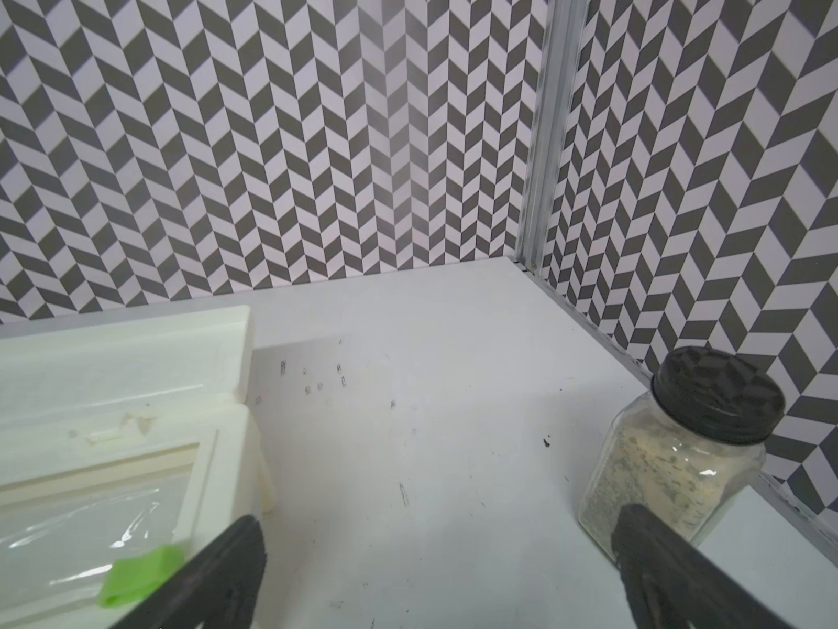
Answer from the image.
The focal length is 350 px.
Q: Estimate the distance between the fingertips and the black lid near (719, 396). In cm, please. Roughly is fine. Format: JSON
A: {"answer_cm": 14}
